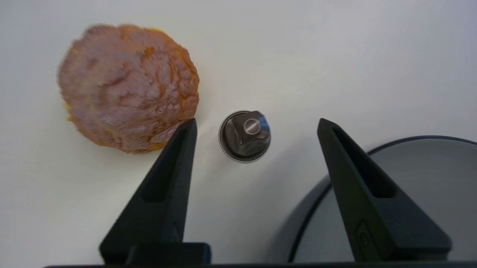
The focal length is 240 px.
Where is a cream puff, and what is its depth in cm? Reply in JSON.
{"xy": [127, 88], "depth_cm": 11.0}
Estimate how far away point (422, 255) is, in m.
0.07
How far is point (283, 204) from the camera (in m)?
0.16
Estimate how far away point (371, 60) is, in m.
0.19
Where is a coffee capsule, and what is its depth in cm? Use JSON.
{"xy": [245, 135], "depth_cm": 14.7}
